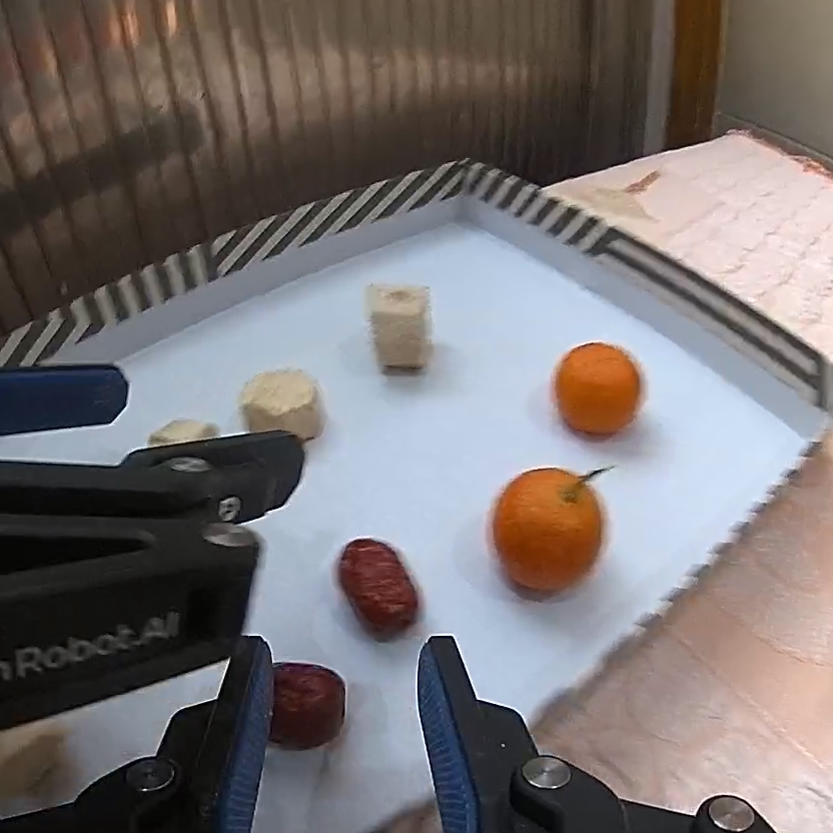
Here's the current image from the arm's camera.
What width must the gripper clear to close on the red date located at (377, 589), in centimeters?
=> It measures about 2 cm.
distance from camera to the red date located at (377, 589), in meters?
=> Estimated at 0.16 m.
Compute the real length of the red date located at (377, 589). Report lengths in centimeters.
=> 3 cm.
